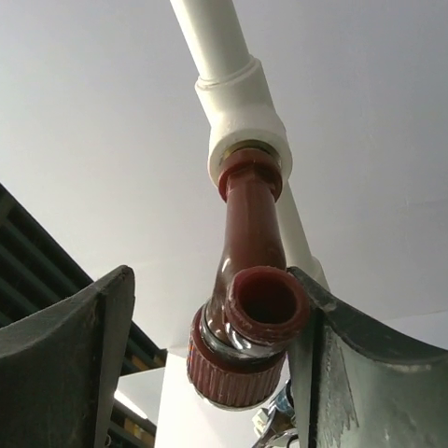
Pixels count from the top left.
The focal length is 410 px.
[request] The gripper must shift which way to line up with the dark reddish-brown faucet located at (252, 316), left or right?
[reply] Right for the dark reddish-brown faucet located at (252, 316).
